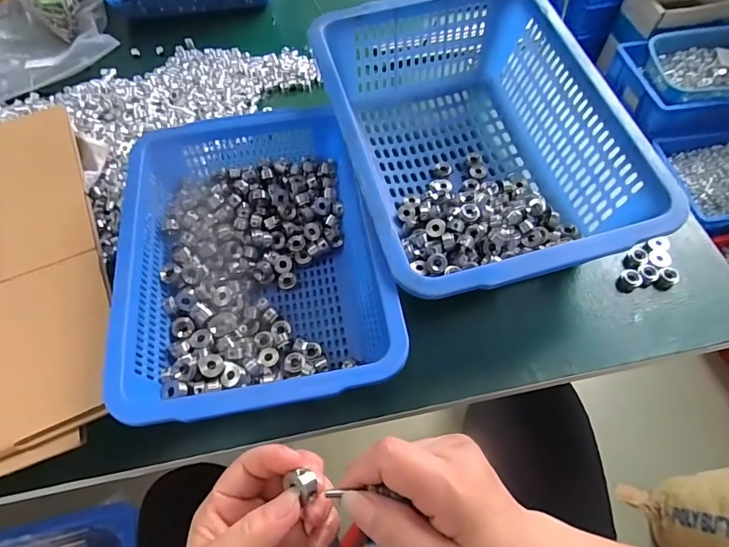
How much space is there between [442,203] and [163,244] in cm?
29.5

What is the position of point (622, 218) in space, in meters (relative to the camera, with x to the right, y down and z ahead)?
(0.253, -0.053, 0.448)

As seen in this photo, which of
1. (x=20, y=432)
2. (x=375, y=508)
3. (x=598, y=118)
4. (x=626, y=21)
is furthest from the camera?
(x=626, y=21)

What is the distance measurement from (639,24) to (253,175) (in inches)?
64.54

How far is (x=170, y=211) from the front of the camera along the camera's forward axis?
0.460 meters

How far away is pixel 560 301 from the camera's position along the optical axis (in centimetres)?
46.1

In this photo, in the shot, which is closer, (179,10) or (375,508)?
(375,508)

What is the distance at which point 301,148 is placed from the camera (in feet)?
1.654

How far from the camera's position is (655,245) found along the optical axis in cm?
48.9

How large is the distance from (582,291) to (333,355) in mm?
266

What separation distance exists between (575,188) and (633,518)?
90.7 centimetres

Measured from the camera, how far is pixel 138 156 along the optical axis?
45.3cm

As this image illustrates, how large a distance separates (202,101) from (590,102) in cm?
47.3

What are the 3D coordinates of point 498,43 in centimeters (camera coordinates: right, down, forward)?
(16.7, -28.6, 57.1)

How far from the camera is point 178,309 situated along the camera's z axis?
1.385 ft

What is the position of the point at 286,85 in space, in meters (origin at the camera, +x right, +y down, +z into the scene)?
(-0.111, -0.267, 0.647)

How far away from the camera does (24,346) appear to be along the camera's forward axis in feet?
1.239

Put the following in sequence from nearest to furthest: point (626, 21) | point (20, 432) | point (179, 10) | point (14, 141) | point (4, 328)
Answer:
point (20, 432)
point (4, 328)
point (14, 141)
point (179, 10)
point (626, 21)

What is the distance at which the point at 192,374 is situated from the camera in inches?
14.93

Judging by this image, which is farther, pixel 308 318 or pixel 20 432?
pixel 308 318

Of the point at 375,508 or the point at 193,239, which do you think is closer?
the point at 375,508

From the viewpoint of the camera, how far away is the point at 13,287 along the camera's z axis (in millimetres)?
411

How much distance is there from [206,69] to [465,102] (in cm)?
36.7
